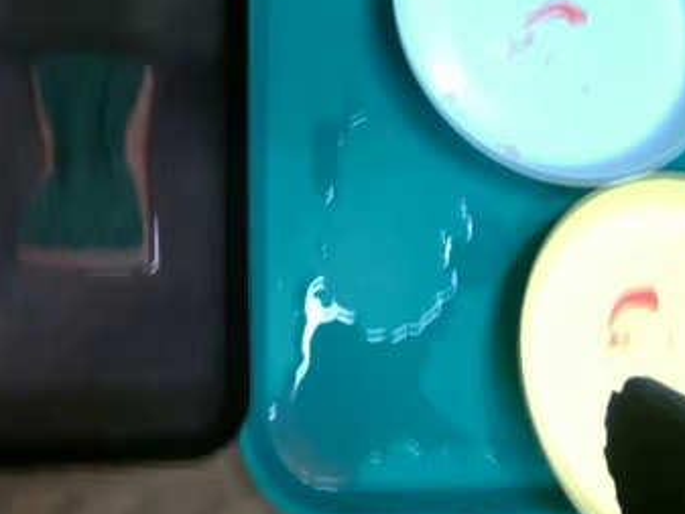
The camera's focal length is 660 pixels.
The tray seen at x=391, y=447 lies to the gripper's right.
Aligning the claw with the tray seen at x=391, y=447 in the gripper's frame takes 4.5 cm to the right and 16.6 cm down.
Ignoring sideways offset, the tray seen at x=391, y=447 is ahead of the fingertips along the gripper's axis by 13.8 cm.
